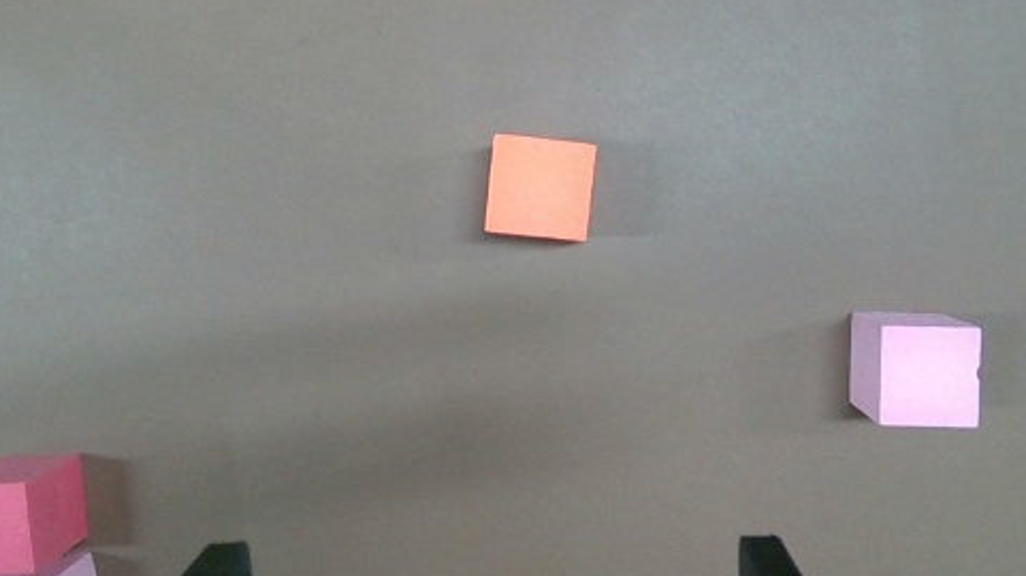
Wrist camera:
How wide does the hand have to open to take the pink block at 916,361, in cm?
Maybe 7.3 centimeters.
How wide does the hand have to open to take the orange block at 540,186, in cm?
Maybe 6.1 centimeters.
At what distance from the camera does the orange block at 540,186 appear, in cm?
I'd estimate 49.6 centimeters.
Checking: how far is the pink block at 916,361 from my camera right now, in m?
The camera is 0.493 meters from the pink block at 916,361.
